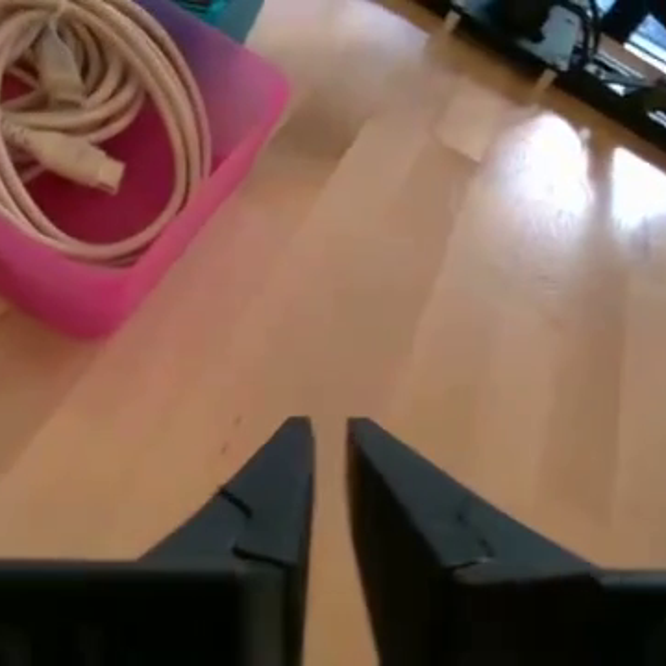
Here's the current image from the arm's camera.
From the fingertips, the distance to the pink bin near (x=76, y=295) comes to 6.7 inches.
